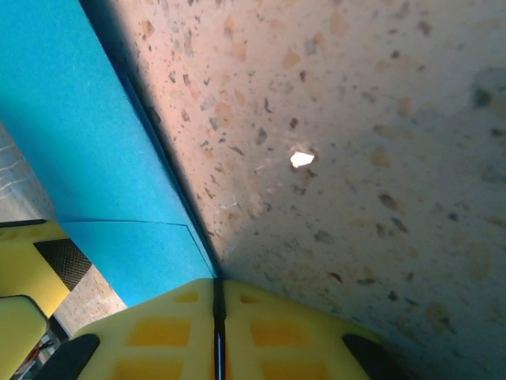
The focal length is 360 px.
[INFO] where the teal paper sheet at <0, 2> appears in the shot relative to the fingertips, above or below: Above.
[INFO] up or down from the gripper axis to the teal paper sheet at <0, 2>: Up.
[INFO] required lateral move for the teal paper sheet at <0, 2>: Left.
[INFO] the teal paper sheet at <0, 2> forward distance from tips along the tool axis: 51 millimeters.
